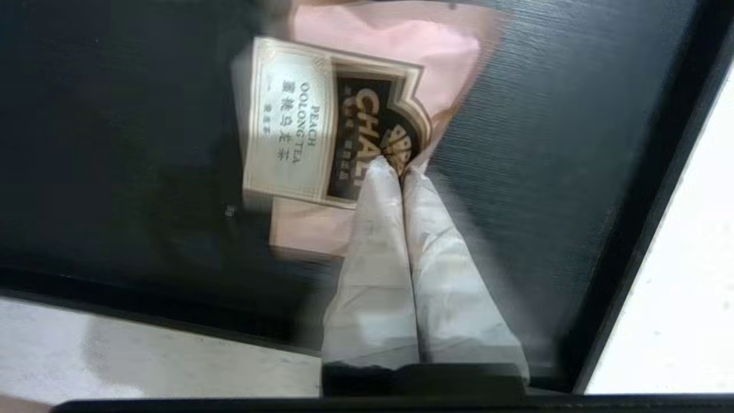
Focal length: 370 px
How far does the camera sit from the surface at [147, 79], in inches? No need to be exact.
5
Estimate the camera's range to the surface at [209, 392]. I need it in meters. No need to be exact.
0.17
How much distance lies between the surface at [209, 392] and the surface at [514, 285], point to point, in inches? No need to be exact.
6
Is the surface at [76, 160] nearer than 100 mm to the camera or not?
No
